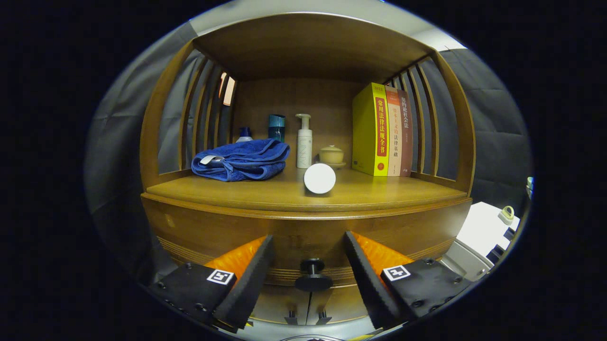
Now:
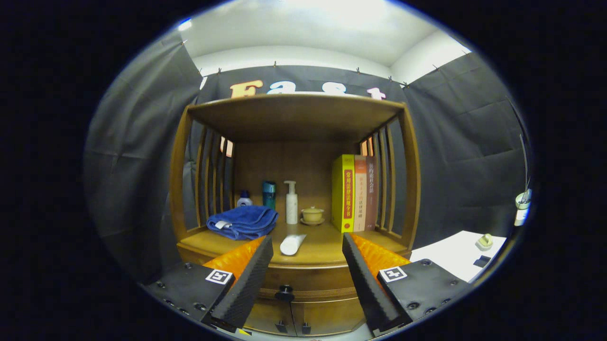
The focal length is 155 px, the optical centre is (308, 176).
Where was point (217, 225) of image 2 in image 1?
[203, 161]
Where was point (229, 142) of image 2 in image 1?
[231, 79]
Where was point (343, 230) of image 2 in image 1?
[376, 172]
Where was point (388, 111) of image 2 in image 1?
[419, 49]
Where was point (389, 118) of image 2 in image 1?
[420, 57]
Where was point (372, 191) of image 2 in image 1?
[408, 126]
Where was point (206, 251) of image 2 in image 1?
[180, 199]
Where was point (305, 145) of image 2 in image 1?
[321, 80]
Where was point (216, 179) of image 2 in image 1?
[211, 114]
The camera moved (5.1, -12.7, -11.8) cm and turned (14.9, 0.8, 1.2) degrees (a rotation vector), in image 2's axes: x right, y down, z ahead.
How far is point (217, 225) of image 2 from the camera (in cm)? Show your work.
Match in image 1: (203, 161)
Lens distortion: too large to triangulate
Depth ≈ 37.8 cm
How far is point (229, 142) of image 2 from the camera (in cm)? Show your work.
Match in image 1: (231, 79)
Lens distortion: too large to triangulate
Depth ≈ 65.8 cm
